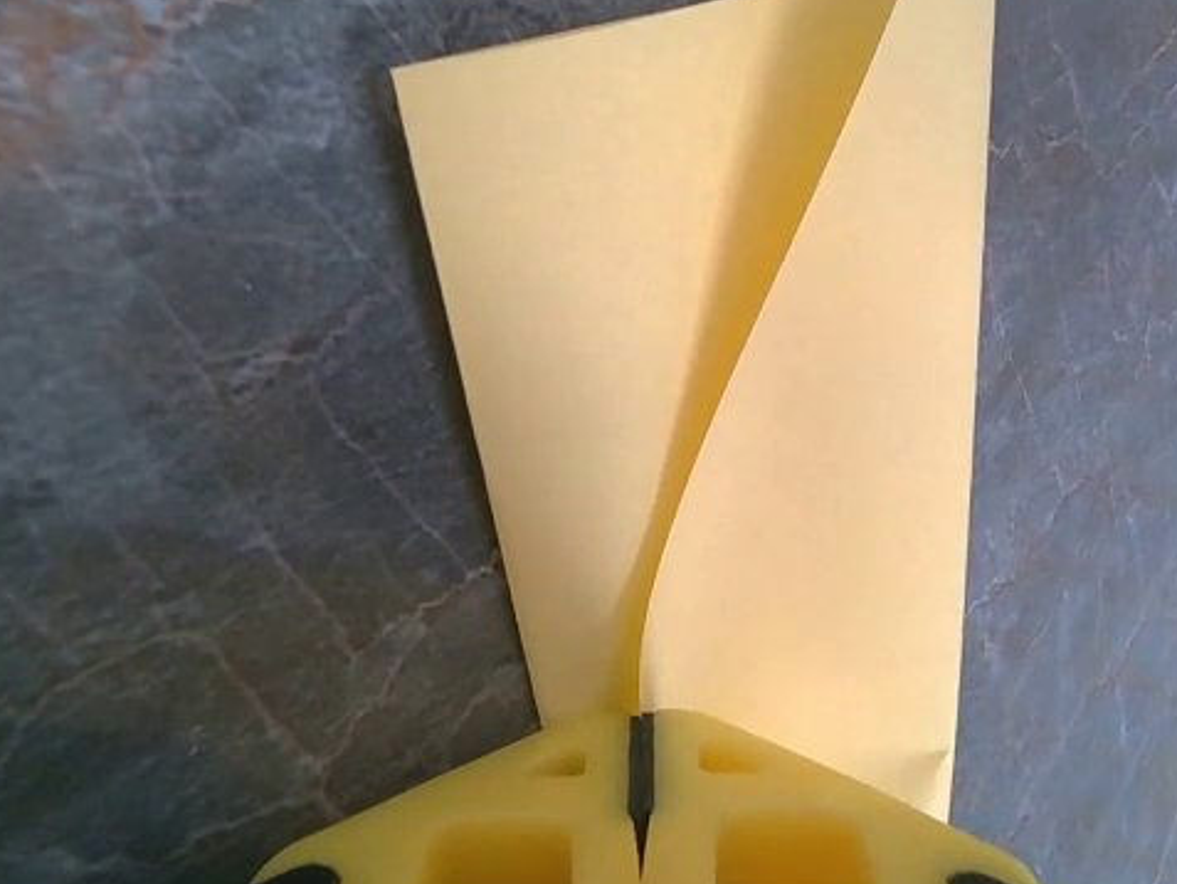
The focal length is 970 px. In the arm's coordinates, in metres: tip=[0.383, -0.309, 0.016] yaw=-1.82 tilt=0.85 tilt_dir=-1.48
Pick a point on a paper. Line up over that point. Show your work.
Paper: pixel (706, 213)
Spot straight below the gripper: (615, 749)
Gap right in the picture ≈ 0.011 m
Gap up in the picture ≈ 0.051 m
Picture right, in the arm's axes = (cos(yaw), sin(yaw)) = (cos(-1.82), sin(-1.82)) = (-0.247, -0.969)
Picture up, in the arm's axes = (-sin(yaw), cos(yaw)) = (0.969, -0.247)
Move = gap right × picture right + gap up × picture up = 0.011 × (-0.247, -0.969) + 0.051 × (0.969, -0.247) = (0.047, -0.023) m
New position = tip + move = (0.383, -0.309) + (0.047, -0.023) = (0.430, -0.332) m
Distance to move = √(0.047² + (-0.023)²) = 0.052 m
Already lined up (within 0.02 m)? 0.052 ≥ 0.02, so no
